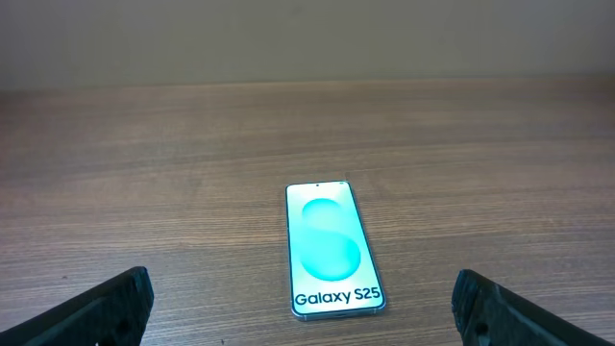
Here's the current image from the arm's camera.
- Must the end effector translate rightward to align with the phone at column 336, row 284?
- Yes.
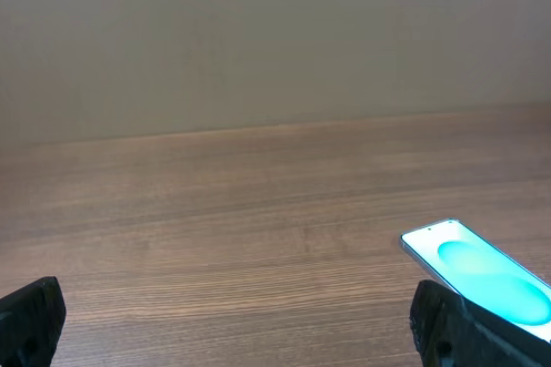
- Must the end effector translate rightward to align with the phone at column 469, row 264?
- Yes.
